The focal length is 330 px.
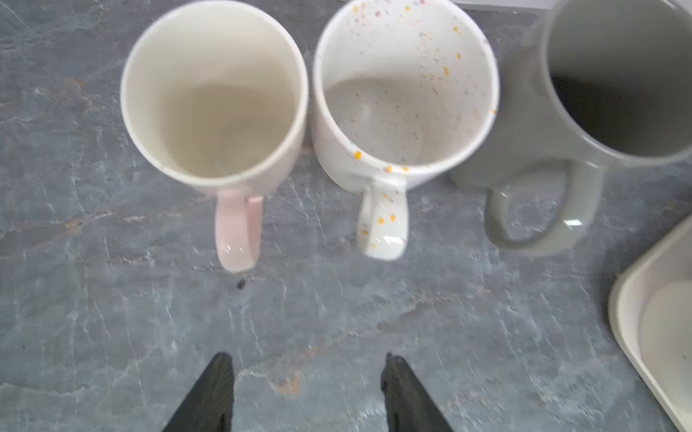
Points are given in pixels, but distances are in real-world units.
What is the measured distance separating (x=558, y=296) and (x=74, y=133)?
36.0 centimetres

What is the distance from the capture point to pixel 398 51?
0.20m

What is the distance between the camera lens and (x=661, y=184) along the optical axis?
27.7 cm

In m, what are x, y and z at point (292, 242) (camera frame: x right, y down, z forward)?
(-0.037, 0.017, 0.228)

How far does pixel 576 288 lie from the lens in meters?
0.26

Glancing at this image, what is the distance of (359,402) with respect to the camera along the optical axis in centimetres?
22.7

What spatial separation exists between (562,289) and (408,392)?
22.0 cm

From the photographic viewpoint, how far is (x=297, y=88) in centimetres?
14.4

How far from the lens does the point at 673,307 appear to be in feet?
0.83

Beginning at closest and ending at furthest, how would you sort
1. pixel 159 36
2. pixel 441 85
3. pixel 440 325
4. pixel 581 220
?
pixel 159 36
pixel 581 220
pixel 441 85
pixel 440 325

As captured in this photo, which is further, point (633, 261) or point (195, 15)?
point (633, 261)

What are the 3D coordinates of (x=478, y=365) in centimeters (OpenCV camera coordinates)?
(8.6, 9.1, 24.2)

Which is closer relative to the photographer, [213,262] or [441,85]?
[441,85]

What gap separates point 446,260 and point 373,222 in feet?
0.36

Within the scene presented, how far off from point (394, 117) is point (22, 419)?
0.993 feet

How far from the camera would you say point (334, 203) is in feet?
0.77

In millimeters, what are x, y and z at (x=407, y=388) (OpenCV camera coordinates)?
(14, 37, 84)

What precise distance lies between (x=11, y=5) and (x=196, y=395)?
1.064 ft

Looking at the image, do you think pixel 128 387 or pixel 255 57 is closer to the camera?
pixel 255 57

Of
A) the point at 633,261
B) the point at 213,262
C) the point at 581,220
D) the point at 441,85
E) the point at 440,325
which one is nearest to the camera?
the point at 581,220

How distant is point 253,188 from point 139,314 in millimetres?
133

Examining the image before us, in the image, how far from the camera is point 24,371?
19.5cm

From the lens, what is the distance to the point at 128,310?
208 mm
